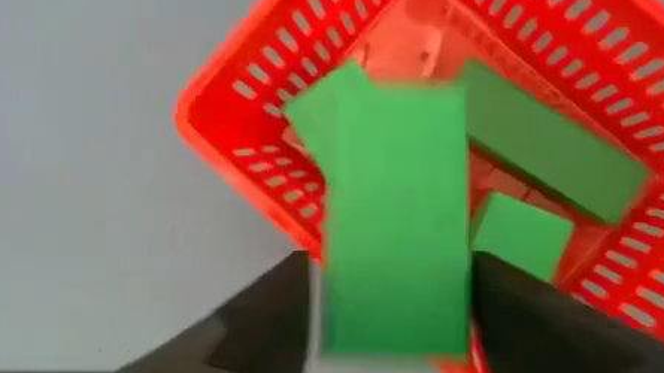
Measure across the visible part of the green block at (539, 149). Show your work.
Actual size ≈ 2.4 cm
Edges: (524, 174), (561, 115)
Size in pixels = sqrt((561 - 524)^2 + (174 - 115)^2) = 70 px
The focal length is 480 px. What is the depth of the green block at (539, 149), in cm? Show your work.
Depth = focal length * actual size / size in pixels = 480 * 2.4 / 70 = 16.5 cm
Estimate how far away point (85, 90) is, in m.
0.200
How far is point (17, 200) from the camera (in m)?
0.203
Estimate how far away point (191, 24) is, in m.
0.195
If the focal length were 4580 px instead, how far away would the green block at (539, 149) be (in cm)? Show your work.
Depth = focal length * actual size / size in pixels = 4580 * 2.4 / 70 = 157.0 cm
